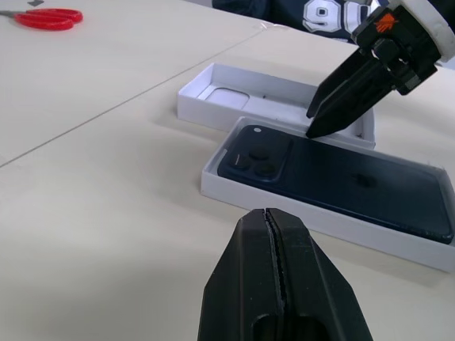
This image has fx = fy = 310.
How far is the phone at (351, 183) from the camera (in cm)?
21.6
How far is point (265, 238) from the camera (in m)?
0.073
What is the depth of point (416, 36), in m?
0.202
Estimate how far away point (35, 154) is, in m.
0.234
